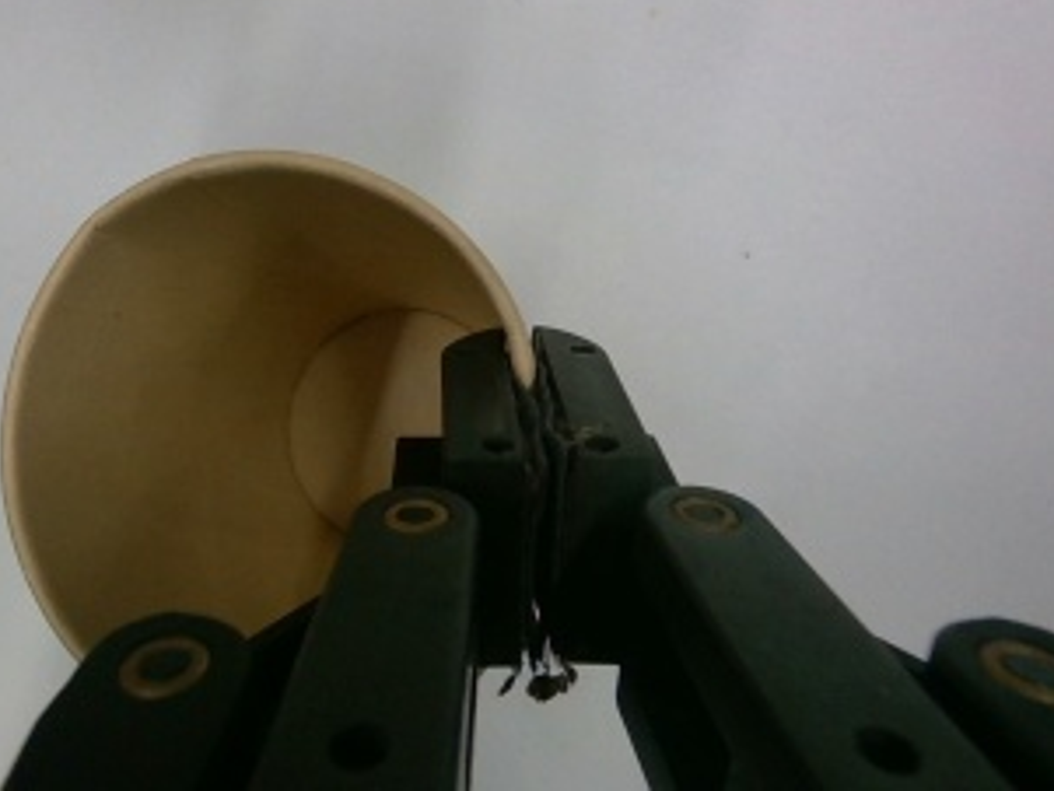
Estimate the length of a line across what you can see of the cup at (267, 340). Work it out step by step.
True size ≈ 6.9 cm
Endpoints: (28, 580), (412, 196)
Apparent size = √((412 − 28)² + (580 − 196)²) = 543 px
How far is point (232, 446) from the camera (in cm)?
16.6
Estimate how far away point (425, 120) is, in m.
0.189
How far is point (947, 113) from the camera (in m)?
0.171
